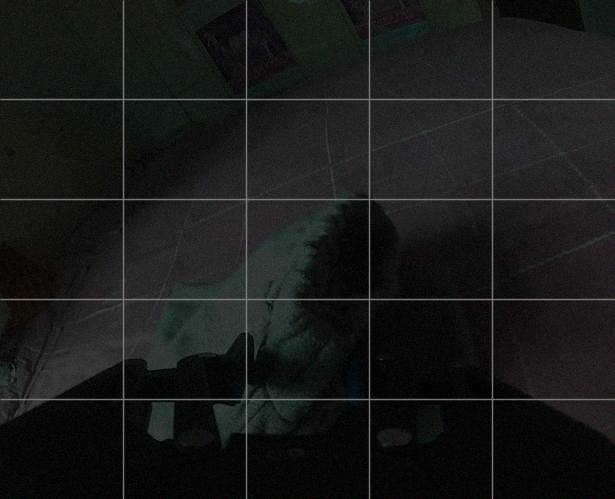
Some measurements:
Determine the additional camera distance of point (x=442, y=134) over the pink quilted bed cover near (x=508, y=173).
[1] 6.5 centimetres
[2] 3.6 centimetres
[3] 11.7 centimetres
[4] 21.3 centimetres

3

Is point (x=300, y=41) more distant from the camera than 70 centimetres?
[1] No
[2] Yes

2

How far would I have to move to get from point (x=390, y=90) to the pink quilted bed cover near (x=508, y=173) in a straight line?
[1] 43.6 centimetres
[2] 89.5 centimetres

1

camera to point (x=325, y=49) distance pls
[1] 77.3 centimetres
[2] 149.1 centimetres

2

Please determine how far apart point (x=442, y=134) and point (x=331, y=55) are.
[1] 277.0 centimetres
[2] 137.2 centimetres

2

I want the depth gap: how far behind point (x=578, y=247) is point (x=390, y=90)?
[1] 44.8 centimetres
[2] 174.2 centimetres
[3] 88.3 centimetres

1

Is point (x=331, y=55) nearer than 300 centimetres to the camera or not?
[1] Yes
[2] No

1

